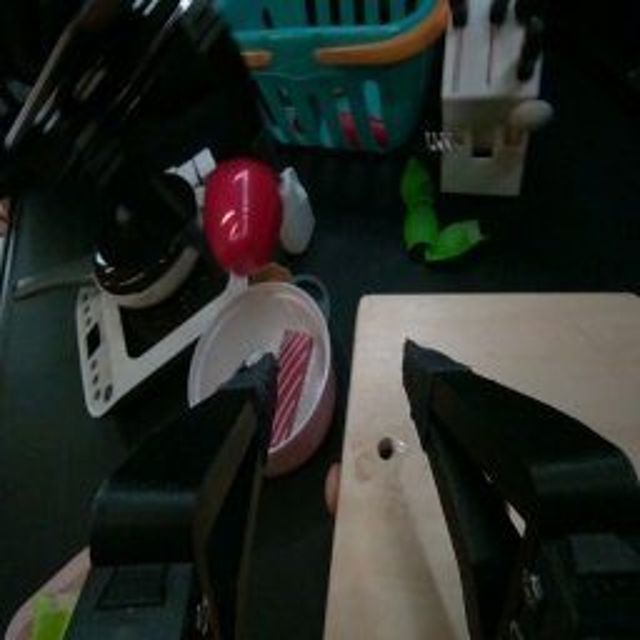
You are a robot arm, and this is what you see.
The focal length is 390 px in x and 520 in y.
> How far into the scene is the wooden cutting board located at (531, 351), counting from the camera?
roughly 20.5 centimetres
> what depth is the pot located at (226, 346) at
roughly 34.2 centimetres
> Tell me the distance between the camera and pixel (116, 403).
roughly 36.0 centimetres
